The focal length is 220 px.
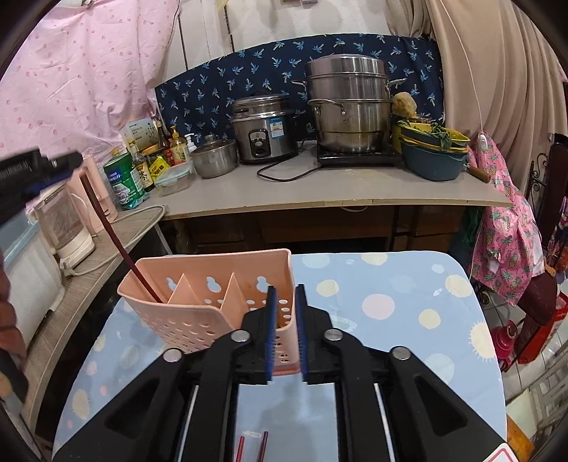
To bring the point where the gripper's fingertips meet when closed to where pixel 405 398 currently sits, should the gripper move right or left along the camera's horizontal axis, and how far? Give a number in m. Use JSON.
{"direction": "right", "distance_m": 0.032}

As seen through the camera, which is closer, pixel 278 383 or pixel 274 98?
pixel 278 383

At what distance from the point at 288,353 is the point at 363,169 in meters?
0.60

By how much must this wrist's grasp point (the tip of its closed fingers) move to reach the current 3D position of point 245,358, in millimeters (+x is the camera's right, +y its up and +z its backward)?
(-15, -5, 61)

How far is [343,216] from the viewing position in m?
0.62

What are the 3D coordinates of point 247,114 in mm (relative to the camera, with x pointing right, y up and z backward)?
(-137, 444, -692)

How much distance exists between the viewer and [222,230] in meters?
0.74

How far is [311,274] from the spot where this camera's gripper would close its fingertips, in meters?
0.24

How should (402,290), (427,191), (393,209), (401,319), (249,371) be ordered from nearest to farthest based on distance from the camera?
1. (249,371)
2. (401,319)
3. (402,290)
4. (427,191)
5. (393,209)

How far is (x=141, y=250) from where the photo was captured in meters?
0.55

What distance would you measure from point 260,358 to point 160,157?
1013 mm

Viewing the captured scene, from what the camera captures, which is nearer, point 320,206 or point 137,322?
point 137,322

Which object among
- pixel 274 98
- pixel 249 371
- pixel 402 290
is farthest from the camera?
pixel 274 98

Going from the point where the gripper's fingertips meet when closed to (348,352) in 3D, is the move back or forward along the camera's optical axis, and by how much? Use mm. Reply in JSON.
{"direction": "back", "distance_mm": 65}

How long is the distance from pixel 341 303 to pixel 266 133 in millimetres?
635

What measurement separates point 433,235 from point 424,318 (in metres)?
0.52

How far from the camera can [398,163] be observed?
0.65 meters

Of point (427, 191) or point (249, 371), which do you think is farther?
point (427, 191)

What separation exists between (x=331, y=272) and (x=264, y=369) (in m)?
0.31

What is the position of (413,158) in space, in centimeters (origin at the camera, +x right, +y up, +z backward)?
(38.2, 24.0, -54.6)

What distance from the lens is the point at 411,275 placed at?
1.041ft

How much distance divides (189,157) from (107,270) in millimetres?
717

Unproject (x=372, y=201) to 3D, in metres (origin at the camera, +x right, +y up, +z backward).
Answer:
(0.205, 0.087, -0.486)

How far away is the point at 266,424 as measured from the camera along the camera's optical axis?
0.18m

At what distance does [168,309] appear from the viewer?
16.5 centimetres

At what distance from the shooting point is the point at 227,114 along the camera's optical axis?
95.3 cm

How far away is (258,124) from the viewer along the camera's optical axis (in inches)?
27.41
